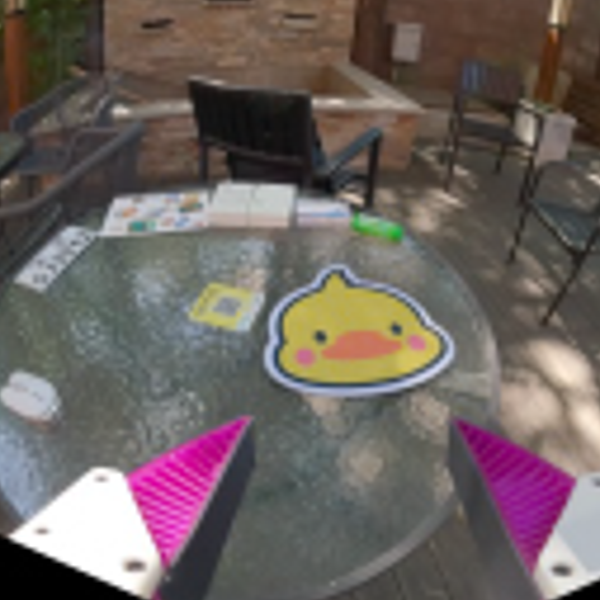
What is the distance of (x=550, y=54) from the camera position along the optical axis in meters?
3.014

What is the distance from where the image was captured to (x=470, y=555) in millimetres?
891

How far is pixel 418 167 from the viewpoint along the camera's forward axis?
2.815m

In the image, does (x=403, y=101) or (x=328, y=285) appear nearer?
(x=328, y=285)

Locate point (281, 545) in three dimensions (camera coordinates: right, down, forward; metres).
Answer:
(-0.024, 0.227, 0.333)

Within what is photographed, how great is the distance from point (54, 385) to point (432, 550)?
3.225 ft

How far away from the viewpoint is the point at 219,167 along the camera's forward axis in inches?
98.60

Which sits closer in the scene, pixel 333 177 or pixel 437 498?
pixel 437 498

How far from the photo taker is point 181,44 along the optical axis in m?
3.456

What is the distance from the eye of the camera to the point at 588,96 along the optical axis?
3.953 meters

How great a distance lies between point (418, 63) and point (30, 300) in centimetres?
483.2

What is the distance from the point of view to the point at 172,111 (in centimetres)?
227.3

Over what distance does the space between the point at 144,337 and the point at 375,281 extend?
35.1 cm

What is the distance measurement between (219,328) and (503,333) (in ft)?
4.581

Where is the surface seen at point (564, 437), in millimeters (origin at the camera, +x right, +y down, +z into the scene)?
(906, 503, 1175)

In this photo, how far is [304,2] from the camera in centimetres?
336.9

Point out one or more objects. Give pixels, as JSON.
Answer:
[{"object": "round glass table", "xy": [106, 432]}]

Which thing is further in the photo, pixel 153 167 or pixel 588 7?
pixel 588 7
